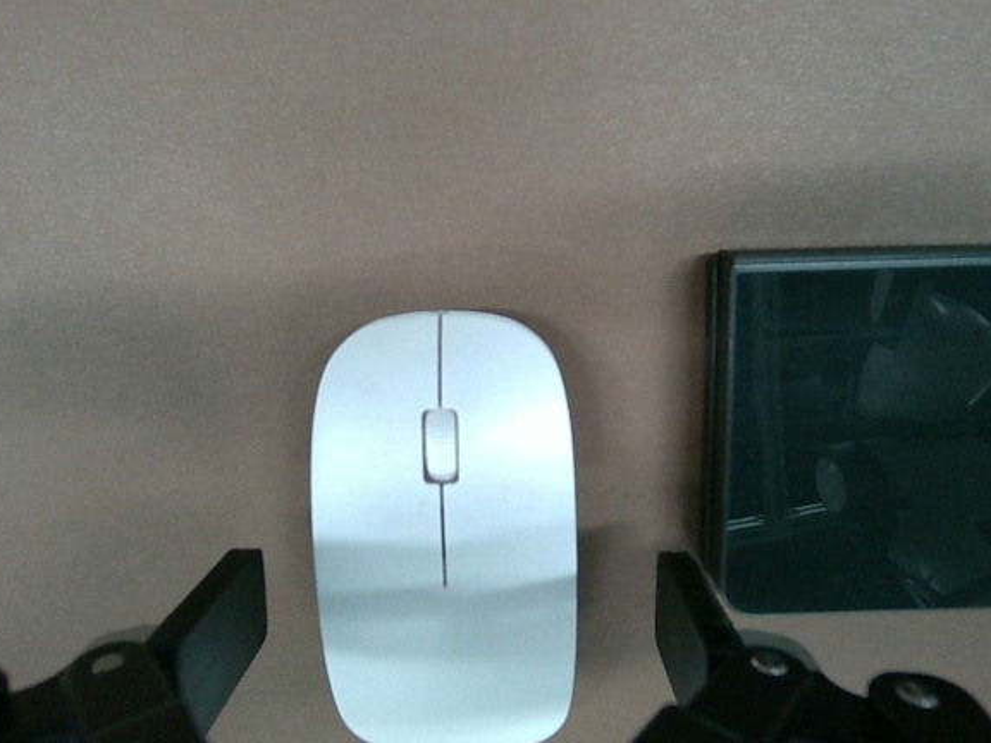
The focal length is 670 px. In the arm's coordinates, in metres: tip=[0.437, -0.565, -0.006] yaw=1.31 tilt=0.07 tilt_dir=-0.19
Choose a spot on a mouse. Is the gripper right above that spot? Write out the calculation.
Mouse: pixel (446, 511)
Going straight down, the gripper lands at: (460, 589)
Error right in the picture ≈ 0.000 m
Error up in the picture ≈ 0.029 m
Picture right, in the arm's axes = (cos(yaw), sin(yaw)) = (cos(1.31), sin(1.31)) = (0.258, 0.966)
Picture up, in the arm's axes = (-sin(yaw), cos(yaw)) = (-0.966, 0.258)
Move = error right × picture right + error up × picture up = 0.000 × (0.258, 0.966) + 0.029 × (-0.966, 0.258) = (-0.028, 0.007) m
Target = tip + move = (0.437, -0.565) + (-0.028, 0.007) = (0.409, -0.558) m
Length of the move = √((-0.028)² + 0.007²) = 0.029 m
Lined up (within 0.02 m)? 0.029 ≥ 0.02, so no
